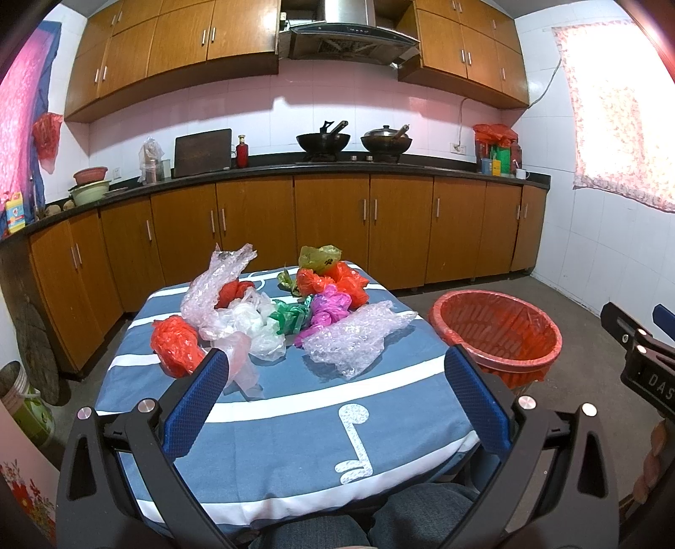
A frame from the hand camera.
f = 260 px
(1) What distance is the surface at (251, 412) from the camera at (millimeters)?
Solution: approx. 261 mm
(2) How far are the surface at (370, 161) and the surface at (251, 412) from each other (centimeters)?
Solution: approx. 137.8 cm
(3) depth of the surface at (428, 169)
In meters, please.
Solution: approx. 1.260 m
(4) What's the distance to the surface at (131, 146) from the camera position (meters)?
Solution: approx. 1.293 m
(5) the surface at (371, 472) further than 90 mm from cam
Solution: yes
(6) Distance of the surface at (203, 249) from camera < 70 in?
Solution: yes
